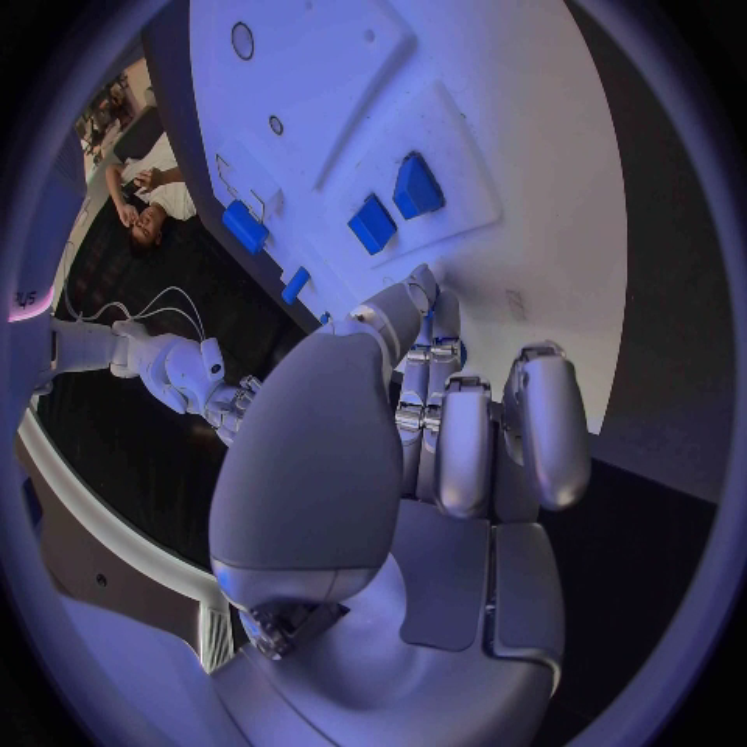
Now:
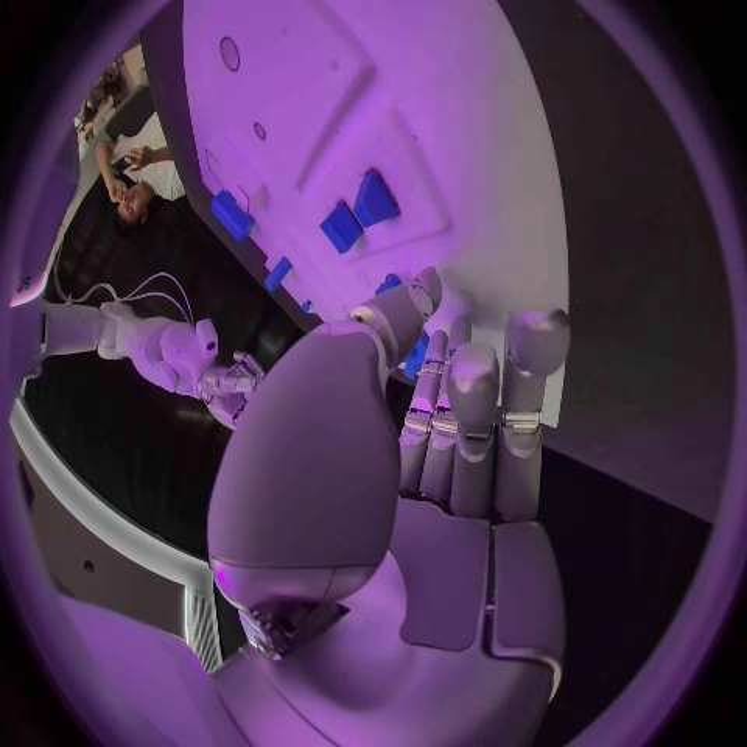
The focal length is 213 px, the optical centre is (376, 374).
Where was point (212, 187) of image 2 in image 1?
[223, 198]
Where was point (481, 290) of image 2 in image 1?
[530, 290]
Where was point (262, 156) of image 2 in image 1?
[277, 156]
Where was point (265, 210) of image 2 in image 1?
[280, 219]
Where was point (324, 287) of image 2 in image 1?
[346, 297]
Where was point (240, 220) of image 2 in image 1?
[254, 231]
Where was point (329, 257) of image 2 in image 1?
[352, 263]
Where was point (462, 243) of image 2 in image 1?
[513, 238]
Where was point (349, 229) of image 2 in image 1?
[381, 227]
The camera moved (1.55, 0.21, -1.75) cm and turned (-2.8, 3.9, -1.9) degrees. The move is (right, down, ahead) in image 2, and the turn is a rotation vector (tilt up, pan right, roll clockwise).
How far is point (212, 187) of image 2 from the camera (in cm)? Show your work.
In image 1: (223, 198)
Lens distortion: too large to triangulate
Estimated depth: about 22.1 cm
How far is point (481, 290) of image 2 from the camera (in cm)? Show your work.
In image 1: (530, 290)
Lens distortion: too large to triangulate
Estimated depth: about 11.7 cm
